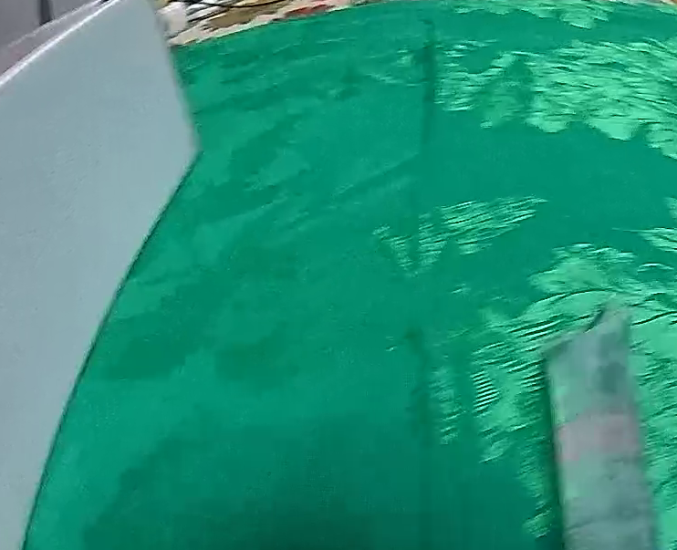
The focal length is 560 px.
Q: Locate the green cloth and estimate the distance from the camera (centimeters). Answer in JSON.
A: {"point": [328, 272], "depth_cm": 19.4}
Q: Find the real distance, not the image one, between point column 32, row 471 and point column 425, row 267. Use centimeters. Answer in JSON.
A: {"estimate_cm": 14.7}
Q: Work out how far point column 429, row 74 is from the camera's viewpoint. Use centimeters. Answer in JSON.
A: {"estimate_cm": 30.9}
